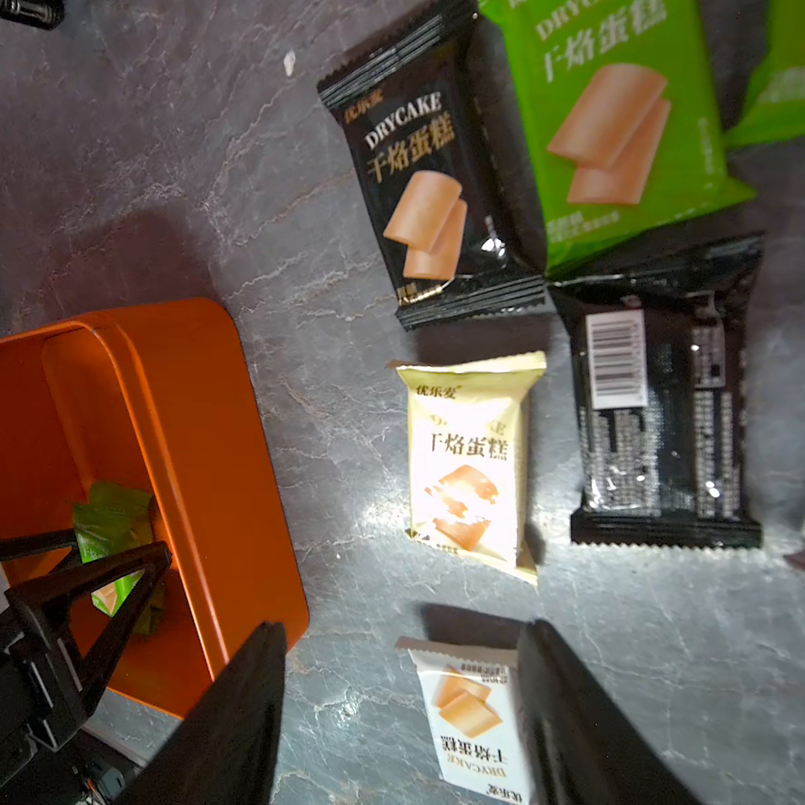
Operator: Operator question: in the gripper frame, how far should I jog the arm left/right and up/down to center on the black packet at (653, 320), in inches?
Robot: Go 3 in to the right and 2 in up.
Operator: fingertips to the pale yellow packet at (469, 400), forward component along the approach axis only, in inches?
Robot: The pale yellow packet at (469, 400): 3 in.
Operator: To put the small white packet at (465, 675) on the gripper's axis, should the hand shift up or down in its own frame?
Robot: The gripper should go down.
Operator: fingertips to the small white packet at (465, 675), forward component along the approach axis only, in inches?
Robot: The small white packet at (465, 675): 2 in.
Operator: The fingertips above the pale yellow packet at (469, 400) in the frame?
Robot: No.
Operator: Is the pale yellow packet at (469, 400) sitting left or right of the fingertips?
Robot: The answer is right.
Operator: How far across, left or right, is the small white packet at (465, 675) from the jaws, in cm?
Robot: I'd say 3 cm to the right.
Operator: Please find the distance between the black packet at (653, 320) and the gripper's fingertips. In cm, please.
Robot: roughly 11 cm
